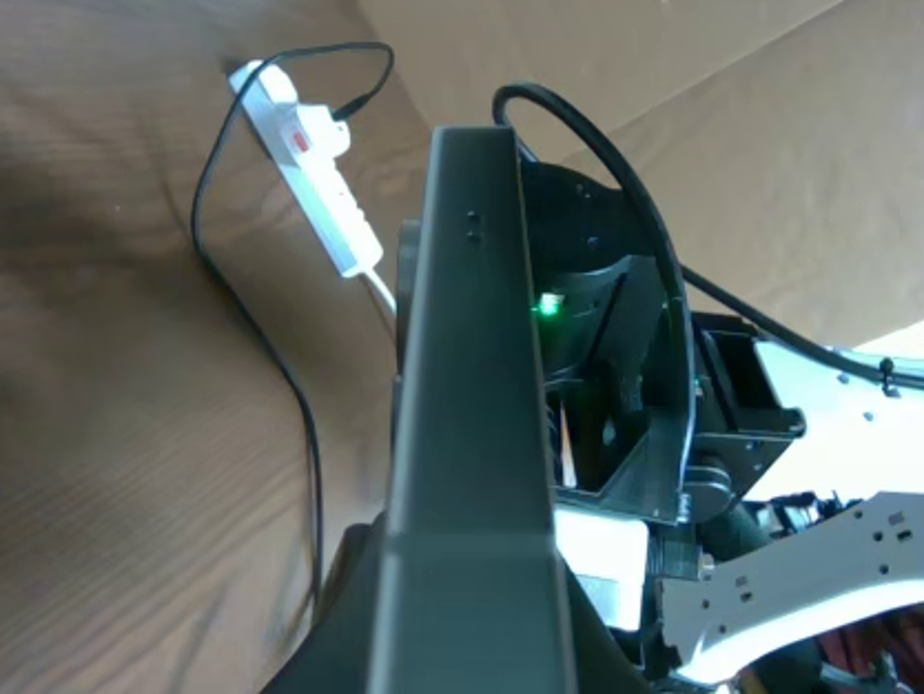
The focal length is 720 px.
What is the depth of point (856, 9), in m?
0.849
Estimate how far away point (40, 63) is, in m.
0.441
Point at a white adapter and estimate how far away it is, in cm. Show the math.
Location: (304, 138)
Edges: (266, 70), (378, 259)
Apparent size = √((378 - 266)² + (259 - 70)²) = 220 px
Real size ≈ 19.2 cm
Depth = focal length × real size / apparent size = 720 × 19.2 / 220 = 62.8 cm
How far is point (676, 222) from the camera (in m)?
0.970
